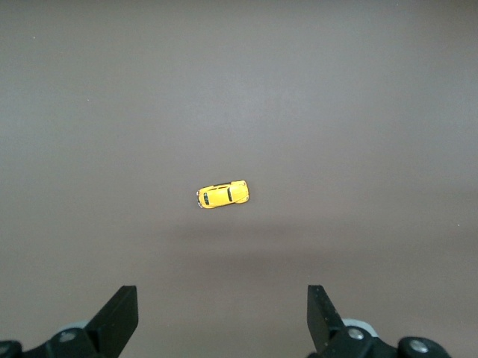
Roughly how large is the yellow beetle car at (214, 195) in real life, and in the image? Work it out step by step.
True size: about 10.8 cm
Endpoints: (197, 199), (248, 190)
Size in pixels = sqrt((248 - 197)^2 + (199 - 190)^2) = 52 px
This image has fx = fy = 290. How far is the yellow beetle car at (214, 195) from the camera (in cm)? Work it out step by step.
Depth = focal length * true size / size in pixels = 290 * 10.8 / 52 = 60.2 cm
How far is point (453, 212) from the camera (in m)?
0.618
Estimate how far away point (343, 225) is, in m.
0.628
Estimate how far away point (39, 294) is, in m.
0.665
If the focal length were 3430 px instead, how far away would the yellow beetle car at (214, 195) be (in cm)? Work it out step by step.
Depth = focal length * true size / size in pixels = 3430 * 10.8 / 52 = 712.4 cm
